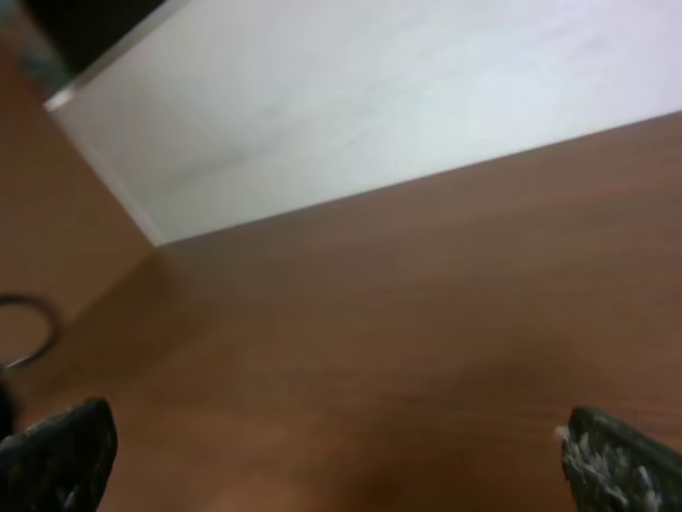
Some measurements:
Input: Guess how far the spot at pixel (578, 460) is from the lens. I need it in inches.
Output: ~3.5 inches.
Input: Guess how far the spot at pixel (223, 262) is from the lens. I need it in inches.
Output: ~30.8 inches.
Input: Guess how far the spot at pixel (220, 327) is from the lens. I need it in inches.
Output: ~23.0 inches.
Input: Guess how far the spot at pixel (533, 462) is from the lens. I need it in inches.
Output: ~10.0 inches.
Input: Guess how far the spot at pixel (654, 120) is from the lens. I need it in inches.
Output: ~19.5 inches.
